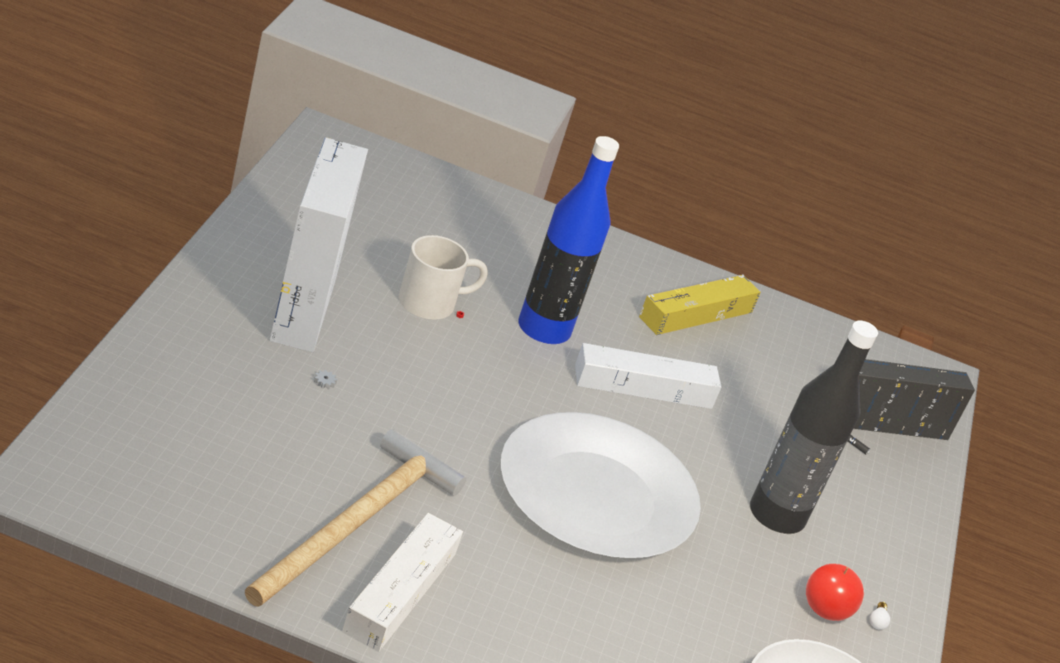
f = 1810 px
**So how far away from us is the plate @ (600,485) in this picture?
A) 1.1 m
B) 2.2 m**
B)

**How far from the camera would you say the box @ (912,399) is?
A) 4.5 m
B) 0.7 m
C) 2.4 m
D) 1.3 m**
C)

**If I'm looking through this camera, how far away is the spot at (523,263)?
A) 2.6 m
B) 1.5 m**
A)

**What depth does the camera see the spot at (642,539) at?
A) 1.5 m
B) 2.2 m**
B)

